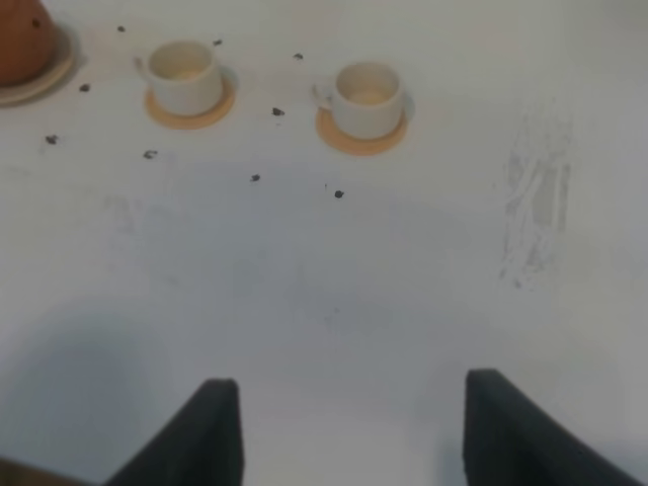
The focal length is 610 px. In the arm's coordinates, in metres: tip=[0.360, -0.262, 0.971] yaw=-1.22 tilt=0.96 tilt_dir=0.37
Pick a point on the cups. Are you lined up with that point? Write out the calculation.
Cups: at (183, 72)
Spot straight below the gripper: below the picture
Gap right in the picture ≈ -0.122 m
Gap up in the picture ≈ 0.348 m
Picture right, in the arm's axes = (cos(yaw), sin(yaw)) = (cos(-1.22), sin(-1.22)) = (0.344, -0.939)
Picture up, in the arm's axes = (-sin(yaw), cos(yaw)) = (0.939, 0.344)
Move = gap right * picture right + gap up * picture up = -0.122 * (0.344, -0.939) + 0.348 * (0.939, 0.344) = (0.285, 0.234) m
New position = tip + move = (0.360, -0.262) + (0.285, 0.234) = (0.645, -0.028) m
Length of the move = sqrt(0.285^2 + 0.234^2) = 0.369 m
Lined up (within 0.02 m)? 0.369 >= 0.02, so no
